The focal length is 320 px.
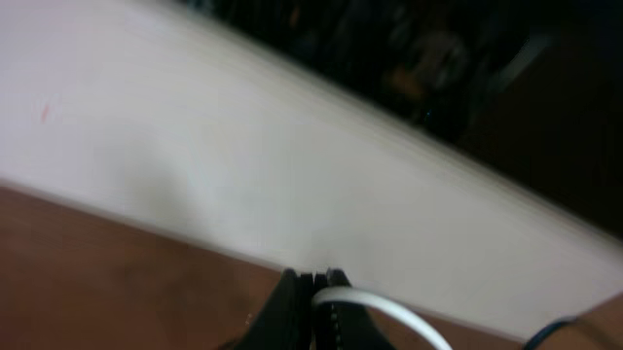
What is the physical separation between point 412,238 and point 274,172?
31.4 centimetres

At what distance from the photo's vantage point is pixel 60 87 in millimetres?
417

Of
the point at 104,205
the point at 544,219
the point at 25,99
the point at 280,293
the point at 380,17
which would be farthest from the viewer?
the point at 380,17

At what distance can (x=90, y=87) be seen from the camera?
42.0cm

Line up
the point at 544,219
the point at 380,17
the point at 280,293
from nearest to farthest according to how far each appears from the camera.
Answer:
the point at 280,293
the point at 544,219
the point at 380,17

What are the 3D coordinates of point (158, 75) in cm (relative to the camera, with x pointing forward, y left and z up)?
(41.3, 20.5, 13.2)

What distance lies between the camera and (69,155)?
18.97 inches

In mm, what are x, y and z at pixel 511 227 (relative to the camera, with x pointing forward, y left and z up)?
(625, -394, -103)

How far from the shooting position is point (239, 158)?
0.498 meters

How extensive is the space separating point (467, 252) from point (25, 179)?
0.823 m

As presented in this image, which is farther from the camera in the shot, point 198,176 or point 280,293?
point 198,176

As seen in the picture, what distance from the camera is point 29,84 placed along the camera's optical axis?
414 mm

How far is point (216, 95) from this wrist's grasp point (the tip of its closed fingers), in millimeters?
391

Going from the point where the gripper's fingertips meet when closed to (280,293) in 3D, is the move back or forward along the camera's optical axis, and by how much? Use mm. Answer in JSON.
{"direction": "back", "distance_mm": 19}

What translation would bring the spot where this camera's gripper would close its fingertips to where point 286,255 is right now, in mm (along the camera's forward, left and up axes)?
(550, 54, -129)

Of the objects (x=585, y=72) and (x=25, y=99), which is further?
(x=585, y=72)

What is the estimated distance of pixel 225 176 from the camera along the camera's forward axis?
0.518 m

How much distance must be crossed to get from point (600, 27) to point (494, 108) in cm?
37.9

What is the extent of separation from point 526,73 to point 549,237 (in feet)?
2.240

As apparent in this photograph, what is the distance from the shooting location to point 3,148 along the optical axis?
471 millimetres

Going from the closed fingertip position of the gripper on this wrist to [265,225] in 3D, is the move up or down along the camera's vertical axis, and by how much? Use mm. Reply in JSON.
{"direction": "down", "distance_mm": 59}

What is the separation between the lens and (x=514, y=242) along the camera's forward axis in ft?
2.150

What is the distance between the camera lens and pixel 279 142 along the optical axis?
48.2 centimetres

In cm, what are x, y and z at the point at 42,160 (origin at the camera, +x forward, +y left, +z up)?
(48.8, 42.3, 2.2)

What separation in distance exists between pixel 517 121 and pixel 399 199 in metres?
0.716

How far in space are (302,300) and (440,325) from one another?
0.874m

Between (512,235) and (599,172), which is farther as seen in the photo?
(599,172)
